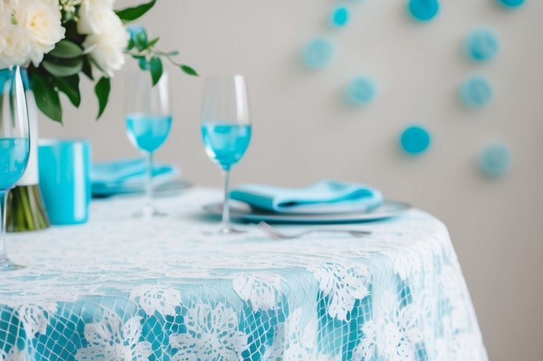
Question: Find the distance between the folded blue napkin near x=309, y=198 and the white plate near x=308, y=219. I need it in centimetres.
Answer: Roughly 6.2 centimetres

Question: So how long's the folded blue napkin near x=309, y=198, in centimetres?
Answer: Roughly 20.8 centimetres

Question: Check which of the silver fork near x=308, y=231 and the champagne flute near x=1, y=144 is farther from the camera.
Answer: The silver fork

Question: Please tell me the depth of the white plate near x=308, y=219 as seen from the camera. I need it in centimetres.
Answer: Roughly 184.0 centimetres

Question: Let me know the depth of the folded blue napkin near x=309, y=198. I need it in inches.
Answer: Roughly 74.6 inches

